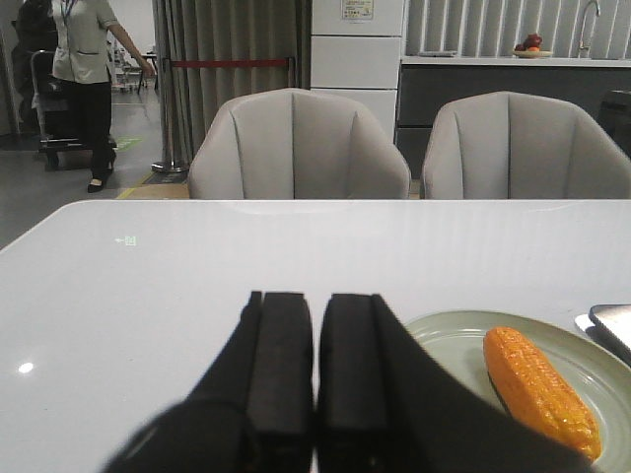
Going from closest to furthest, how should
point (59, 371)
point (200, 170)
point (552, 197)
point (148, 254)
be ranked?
1. point (59, 371)
2. point (148, 254)
3. point (200, 170)
4. point (552, 197)

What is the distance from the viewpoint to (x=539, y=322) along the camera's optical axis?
0.444 metres

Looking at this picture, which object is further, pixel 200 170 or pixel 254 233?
pixel 200 170

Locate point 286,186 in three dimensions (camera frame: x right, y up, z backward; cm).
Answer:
(-7.2, 6.7, -116.6)

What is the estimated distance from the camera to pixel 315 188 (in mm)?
1165

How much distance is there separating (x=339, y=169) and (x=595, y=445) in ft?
2.915

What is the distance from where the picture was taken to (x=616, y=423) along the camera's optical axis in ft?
1.157

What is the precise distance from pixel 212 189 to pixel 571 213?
69.4cm

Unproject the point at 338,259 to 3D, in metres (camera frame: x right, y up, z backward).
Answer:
(0.030, -0.060, -0.643)

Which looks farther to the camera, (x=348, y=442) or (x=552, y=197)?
(x=552, y=197)

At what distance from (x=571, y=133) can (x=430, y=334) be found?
0.924 metres

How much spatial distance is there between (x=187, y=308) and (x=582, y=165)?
1.001 meters

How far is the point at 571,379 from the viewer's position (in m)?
0.402

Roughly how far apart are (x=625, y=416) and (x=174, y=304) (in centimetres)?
42.1

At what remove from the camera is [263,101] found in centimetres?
114.2

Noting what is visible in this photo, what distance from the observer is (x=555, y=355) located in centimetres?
42.9

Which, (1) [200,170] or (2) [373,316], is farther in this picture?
(1) [200,170]

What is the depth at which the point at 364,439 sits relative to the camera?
0.077 meters

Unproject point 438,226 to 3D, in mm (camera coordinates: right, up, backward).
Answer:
(194, -18, -769)

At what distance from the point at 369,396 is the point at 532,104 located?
1.268 meters

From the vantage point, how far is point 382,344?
92mm

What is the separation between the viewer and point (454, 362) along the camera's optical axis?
1.383 ft

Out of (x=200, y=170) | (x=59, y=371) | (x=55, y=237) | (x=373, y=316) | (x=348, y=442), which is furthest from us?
(x=200, y=170)
